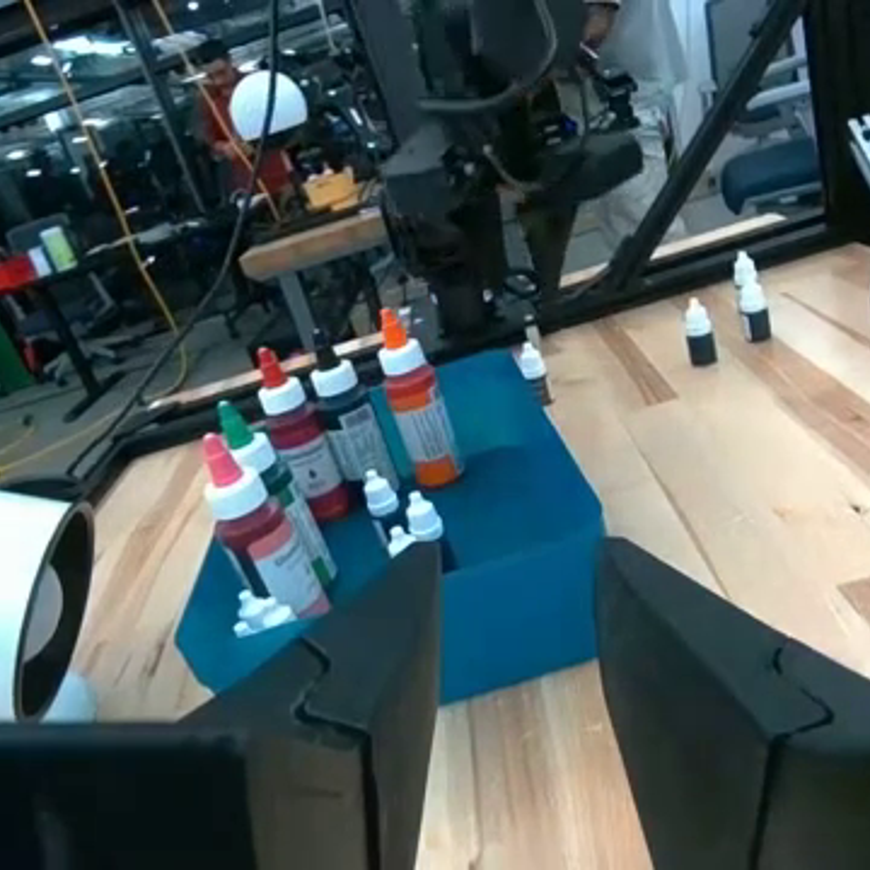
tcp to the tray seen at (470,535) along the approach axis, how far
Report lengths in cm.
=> ~32.1 centimeters
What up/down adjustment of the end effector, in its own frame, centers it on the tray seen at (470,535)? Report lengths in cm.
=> 15.5 centimeters down
